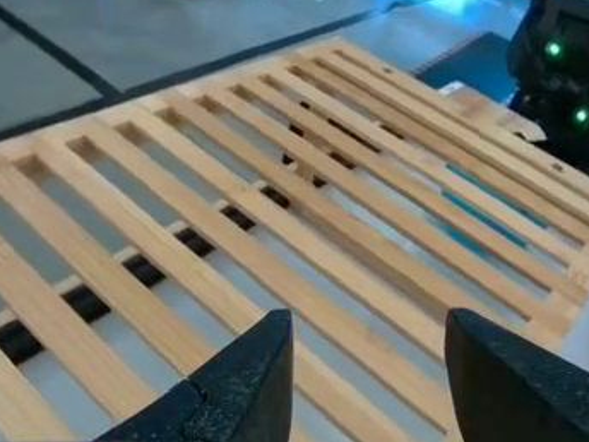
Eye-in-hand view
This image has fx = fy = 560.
> Camera-to-pixel [293, 83] range? Round it.
Approx. 37 cm
> Tell me which of pixel [129, 226] and pixel [346, 19] sits nearer to the lens.
Pixel [129, 226]
> Please compare pixel [411, 60] and pixel [211, 110] and say which is nearer to the camera.
Pixel [211, 110]
> At what distance from the camera does pixel [201, 424] appear? Round it.
Approx. 6 cm
> What depth does the camera see pixel [473, 408] at? Round it.
Approx. 9 cm
> what's the real distance pixel [201, 424] to pixel [129, 226]
Round it.
Approx. 20 cm
